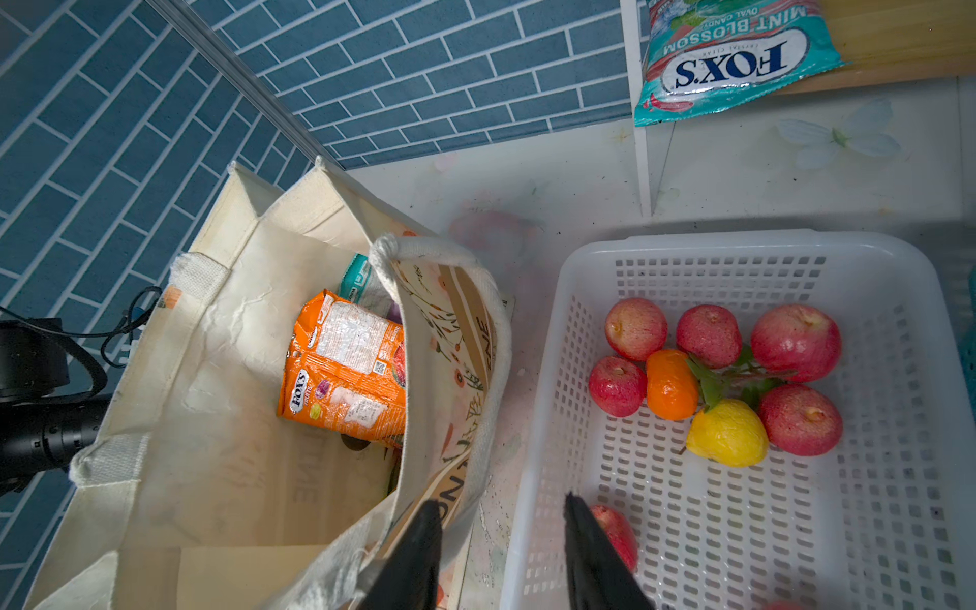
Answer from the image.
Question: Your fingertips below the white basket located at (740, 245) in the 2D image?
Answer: yes

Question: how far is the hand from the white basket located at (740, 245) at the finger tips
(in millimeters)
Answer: 311

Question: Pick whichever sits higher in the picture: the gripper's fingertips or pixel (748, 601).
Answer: the gripper's fingertips

